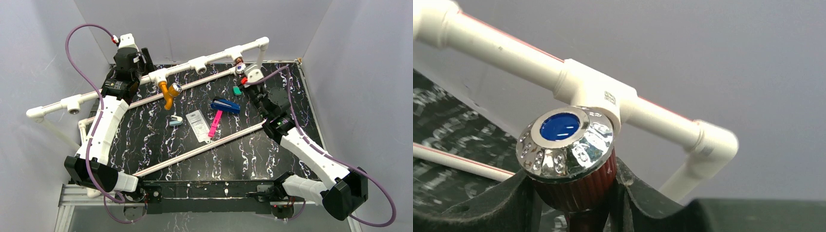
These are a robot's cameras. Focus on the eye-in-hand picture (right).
From where this photo was taken, how far away is the tee at <594, 92>? Roughly is fine. Use a full sentence.
Looking through the camera, the tee at <594, 92> is about 18 cm away.
left or right of the gripper, the tee at <594, 92>? Use a full sentence.
Relative to the end effector, the tee at <594, 92> falls on the right.
